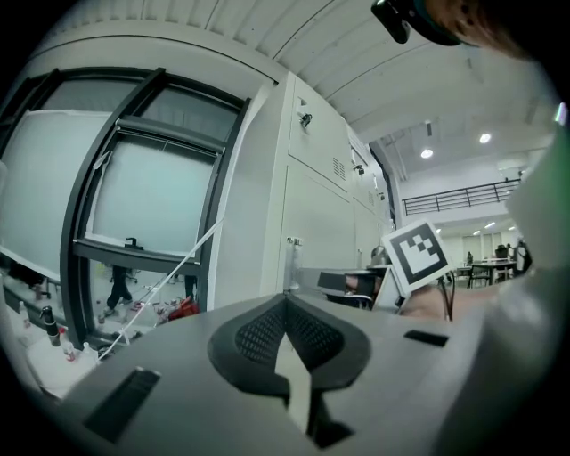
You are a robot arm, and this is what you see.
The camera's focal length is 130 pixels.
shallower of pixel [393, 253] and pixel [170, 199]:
Pixel [393, 253]
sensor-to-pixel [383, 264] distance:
13cm
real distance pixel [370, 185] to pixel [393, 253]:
61cm
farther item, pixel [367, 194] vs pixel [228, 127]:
Pixel [228, 127]
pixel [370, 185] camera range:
58cm
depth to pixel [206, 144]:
77cm
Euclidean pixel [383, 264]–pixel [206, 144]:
111cm
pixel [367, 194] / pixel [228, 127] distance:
130cm
